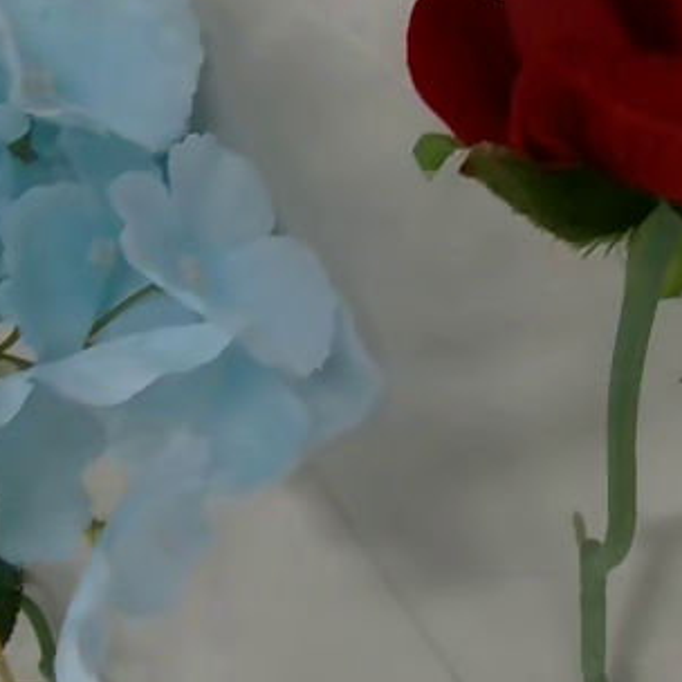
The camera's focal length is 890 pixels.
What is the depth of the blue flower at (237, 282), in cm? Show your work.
Actual span ≈ 4.2 cm
Edge pixels: (169, 181), (300, 376)
Apparent span = sqrt((300 - 169)^2 + (376 - 181)^2) = 235 px
Distance from the camera = focal length * actual span / apparent span = 890 * 4.2 / 235 = 15.9 cm
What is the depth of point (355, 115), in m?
0.165
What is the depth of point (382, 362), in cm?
18.7
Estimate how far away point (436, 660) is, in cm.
22.0
